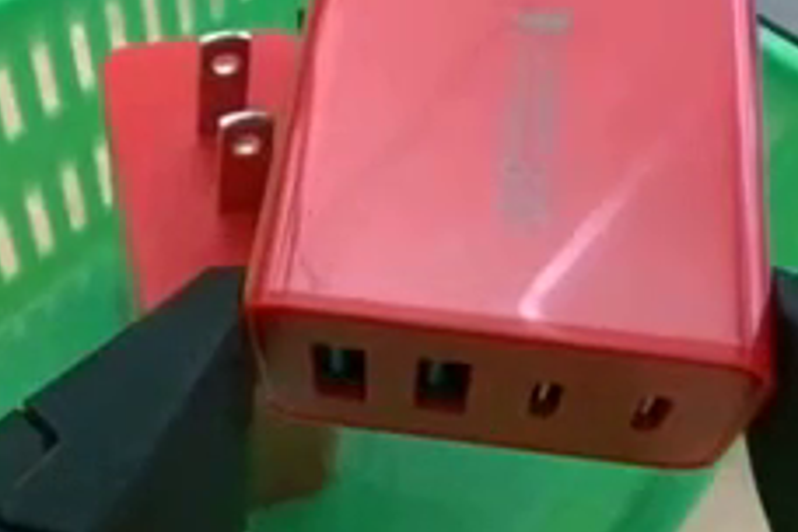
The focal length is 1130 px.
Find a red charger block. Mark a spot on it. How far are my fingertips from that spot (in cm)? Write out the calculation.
Where the fingertips would meet: at (493, 313), depth ≈ 10.9 cm
Red charger block: at (523, 131), depth ≈ 10.9 cm
Ahead = object depth − fingertip depth = 10.9 − 10.9 = 0.0 cm
Right of the fingertips ≈ 0.3 cm
Down from the fingertips ≈ -1.7 cm
Total distance = √(ahead² + right² + down²) = √(0.0² + 0.3² + (-1.7)²) = 1.7 cm
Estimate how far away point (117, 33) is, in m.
0.176
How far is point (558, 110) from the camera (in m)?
0.110
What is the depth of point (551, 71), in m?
0.112
